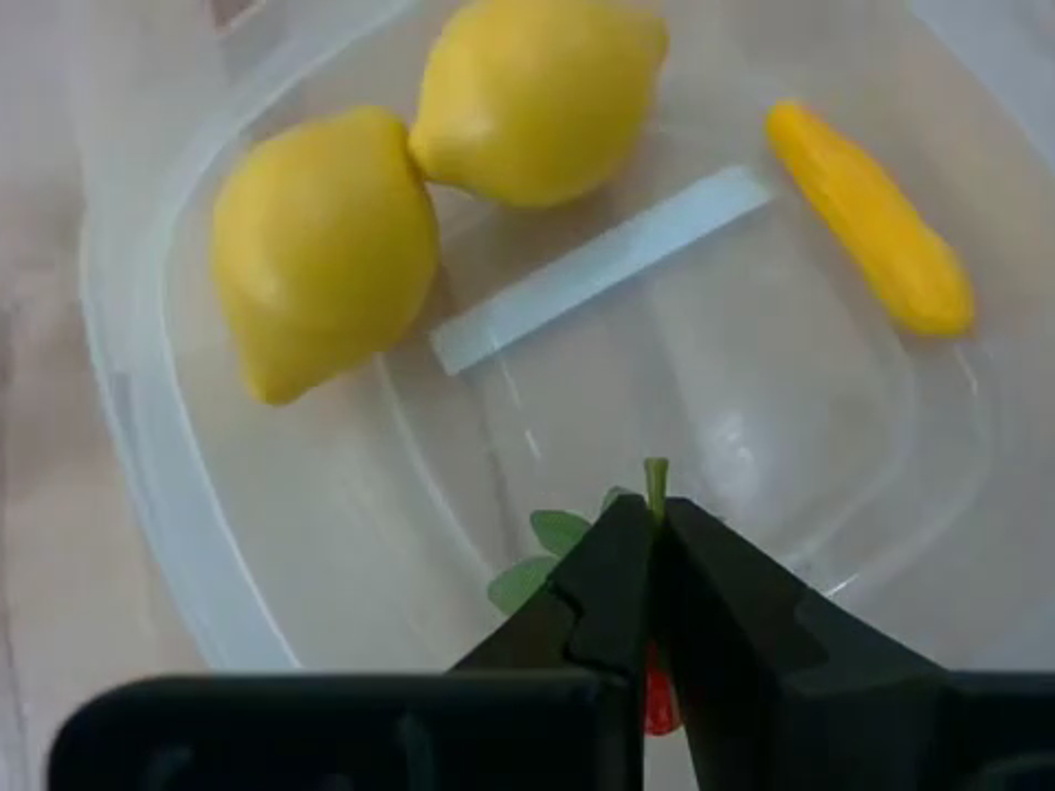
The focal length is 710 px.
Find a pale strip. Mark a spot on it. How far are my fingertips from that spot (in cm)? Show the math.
Where the fingertips would meet: pixel (654, 527), depth ≈ 11.0 cm
Pale strip: pixel (598, 269), depth ≈ 17.1 cm
Ahead = object depth - fingertip depth = 17.1 - 11.0 = 6.1 cm
Right of the fingertips ≈ -0.8 cm
Down from the fingertips ≈ -5.1 cm
Total distance = sqrt(ahead^2 + right^2 + down^2) = sqrt(6.1^2 + (-0.8)^2 + (-5.1)^2) = 8.0 cm
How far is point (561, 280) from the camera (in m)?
0.171
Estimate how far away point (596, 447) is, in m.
0.166
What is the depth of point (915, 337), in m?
0.160
